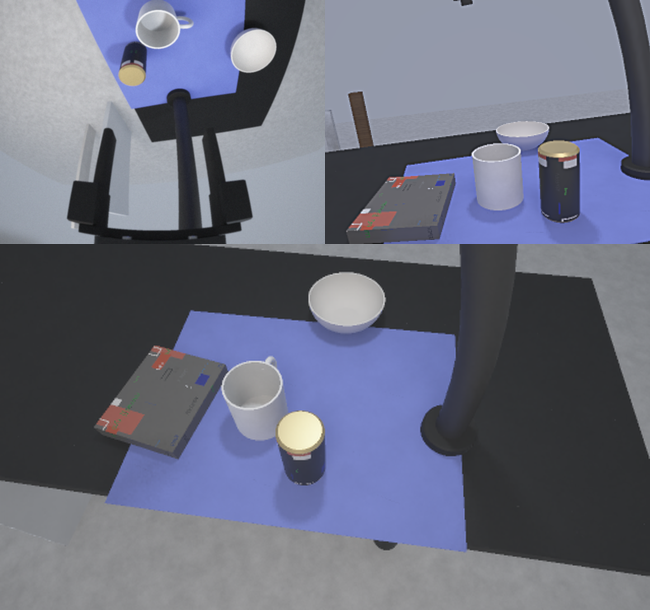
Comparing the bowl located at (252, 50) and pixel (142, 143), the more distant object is pixel (142, 143).
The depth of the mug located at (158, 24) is 38.4 centimetres.
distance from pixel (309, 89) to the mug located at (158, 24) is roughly 233.8 centimetres
